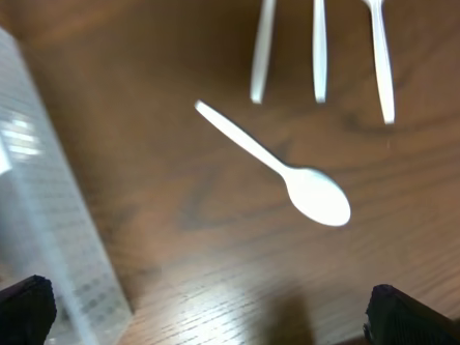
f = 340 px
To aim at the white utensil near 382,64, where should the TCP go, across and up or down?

right by 5.8 inches / up by 1.8 inches

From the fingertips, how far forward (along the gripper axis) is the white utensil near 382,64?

around 9.1 inches

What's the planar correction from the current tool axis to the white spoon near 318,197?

right by 3.7 inches / down by 2.4 inches

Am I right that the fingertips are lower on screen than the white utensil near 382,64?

yes

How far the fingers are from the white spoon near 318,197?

around 8.7 inches

